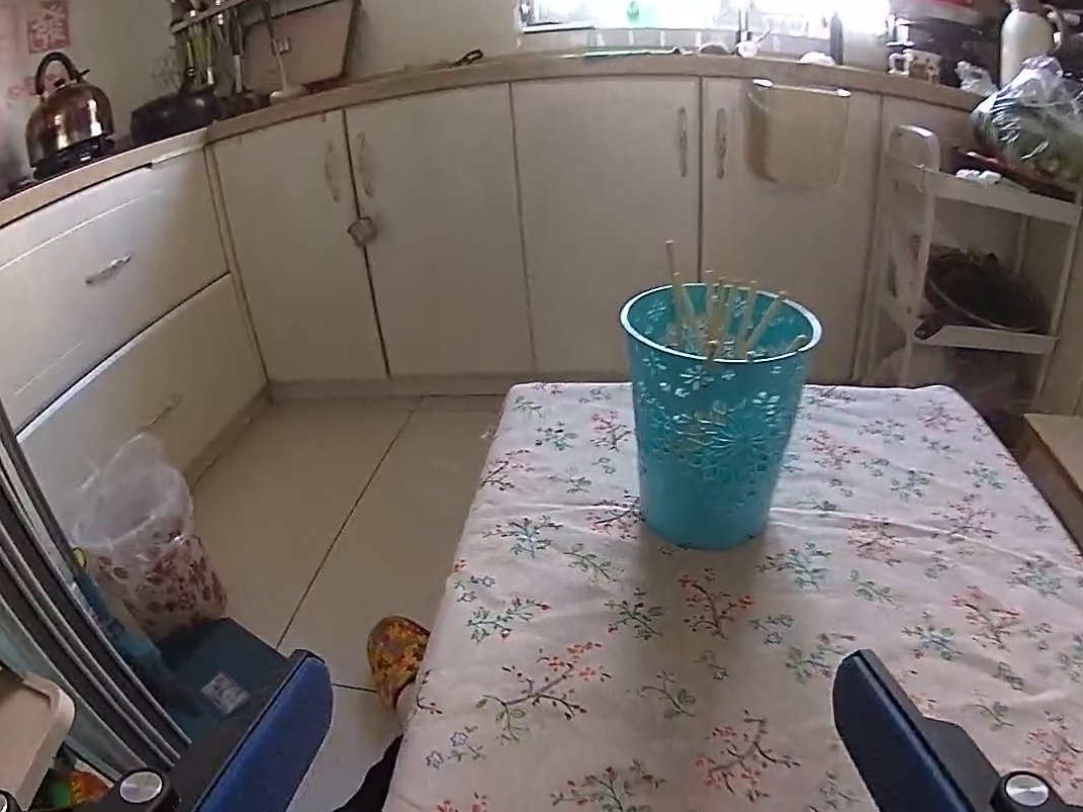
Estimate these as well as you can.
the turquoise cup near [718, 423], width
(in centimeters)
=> Approx. 11.0 centimeters.
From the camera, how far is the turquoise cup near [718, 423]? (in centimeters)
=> Approx. 37.2 centimeters.
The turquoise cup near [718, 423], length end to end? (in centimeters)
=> Approx. 19.3 centimeters.
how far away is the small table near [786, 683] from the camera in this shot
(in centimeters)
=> Approx. 34.6 centimeters.
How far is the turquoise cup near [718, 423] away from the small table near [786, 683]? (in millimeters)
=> Approx. 163 millimeters.
